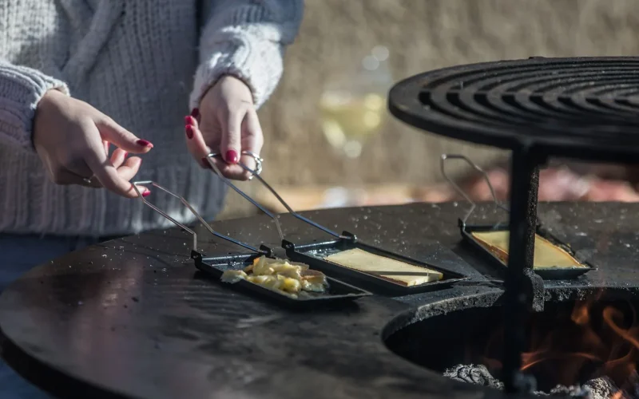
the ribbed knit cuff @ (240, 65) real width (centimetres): 10
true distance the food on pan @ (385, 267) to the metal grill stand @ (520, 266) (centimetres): 21
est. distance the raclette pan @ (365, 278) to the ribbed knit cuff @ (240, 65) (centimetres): 38
